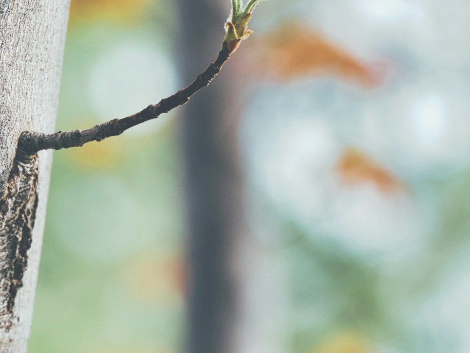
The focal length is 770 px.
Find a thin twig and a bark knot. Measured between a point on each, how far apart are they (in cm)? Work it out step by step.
Thin twig: pixel (124, 122), depth ≈ 22.3 cm
Bark knot: pixel (2, 250), depth ≈ 23.1 cm
Gap in the image plane ≈ 5.3 cm
Depth gap = 23.1 - 22.3 = 0.8 cm
Total distance = sqrt(gap in the image plane^2 + depth gap^2) = sqrt(5.3^2 + 0.8^2) = 5.4 cm
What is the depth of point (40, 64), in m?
0.236
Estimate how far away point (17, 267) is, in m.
0.237
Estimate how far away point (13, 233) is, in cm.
23.4
